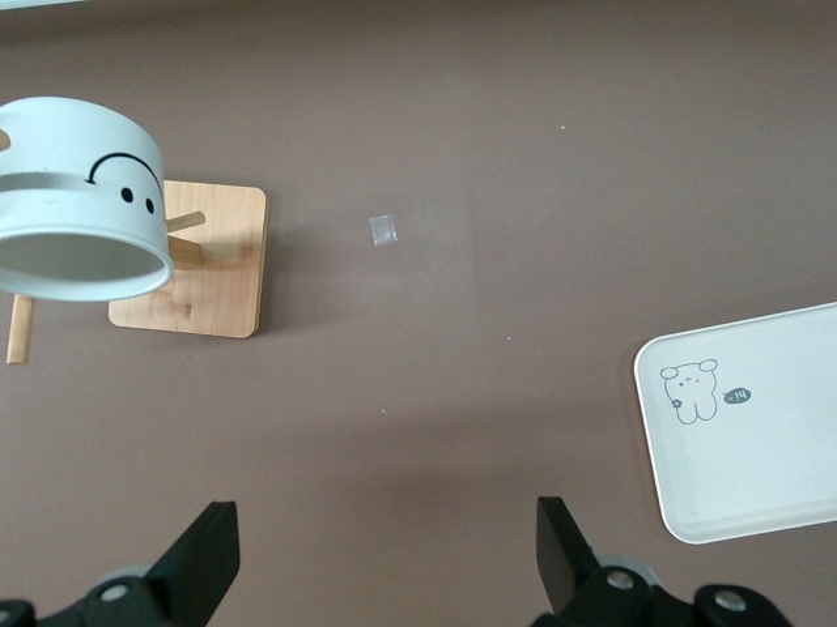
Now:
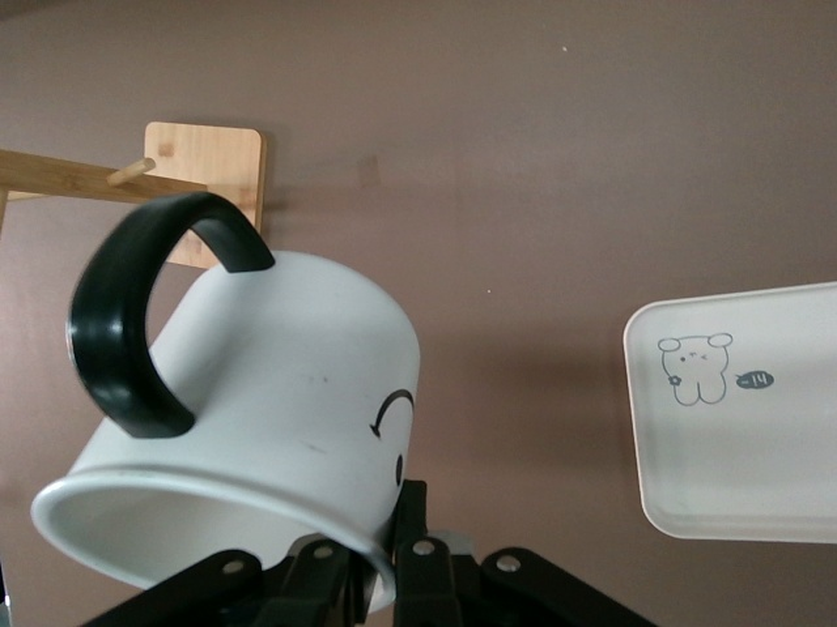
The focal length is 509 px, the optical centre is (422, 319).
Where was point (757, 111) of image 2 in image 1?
[714, 182]
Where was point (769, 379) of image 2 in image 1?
[748, 394]
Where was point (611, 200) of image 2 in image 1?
[610, 252]
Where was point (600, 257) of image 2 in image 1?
[606, 302]
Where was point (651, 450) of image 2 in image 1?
[664, 467]
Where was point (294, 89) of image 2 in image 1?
[301, 150]
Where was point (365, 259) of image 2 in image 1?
[383, 314]
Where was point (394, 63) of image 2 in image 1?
[406, 130]
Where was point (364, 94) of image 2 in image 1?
[376, 158]
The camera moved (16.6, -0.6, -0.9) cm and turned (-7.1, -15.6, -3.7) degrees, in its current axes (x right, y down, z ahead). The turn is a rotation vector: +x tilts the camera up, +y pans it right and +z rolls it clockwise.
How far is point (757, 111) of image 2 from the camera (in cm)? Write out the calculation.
Same point in image 1: (714, 182)
Lens distortion: small
With the camera's turn undone = (714, 182) rotated by (7.1, 15.6, 3.7) degrees = (975, 98)
Disparity in x = 975 − 757 = 218 px
Pixels from centre = 975 − 422 = 553 px
Depth = (focal length × move right − pixels from centre × move ahead) ÷ disparity = (509 × 16.6 − 553 × (-0.9)) ÷ 218 = (8449.4 − (-497.7)) ÷ 218 = 8947.1 ÷ 218 = 41.0 cm
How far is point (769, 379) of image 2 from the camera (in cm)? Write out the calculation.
Same point in image 1: (748, 394)
Lens distortion: small
With the camera's turn undone = (748, 394) rotated by (7.1, 15.6, 3.7) degrees = (978, 372)
Disparity in x = 978 − 769 = 209 px
Pixels from centre = 978 − 422 = 556 px
Depth = (focal length × move right − pixels from centre × move ahead) ÷ disparity = (509 × 16.6 − 556 × (-0.9)) ÷ 209 = (8449.4 − (-500.4)) ÷ 209 = 8949.8 ÷ 209 = 42.8 cm
